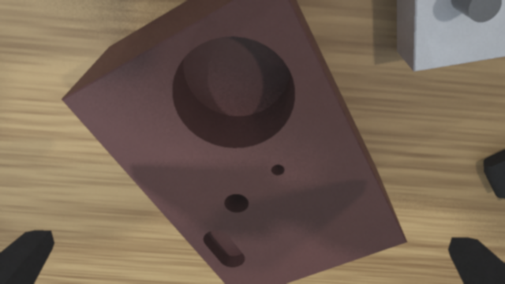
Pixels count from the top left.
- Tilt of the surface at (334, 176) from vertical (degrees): 90°
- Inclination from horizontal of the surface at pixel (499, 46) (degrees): 0°
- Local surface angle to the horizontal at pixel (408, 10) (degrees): 90°
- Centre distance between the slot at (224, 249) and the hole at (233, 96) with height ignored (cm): 7 cm
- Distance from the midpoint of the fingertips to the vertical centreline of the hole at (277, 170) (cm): 1 cm
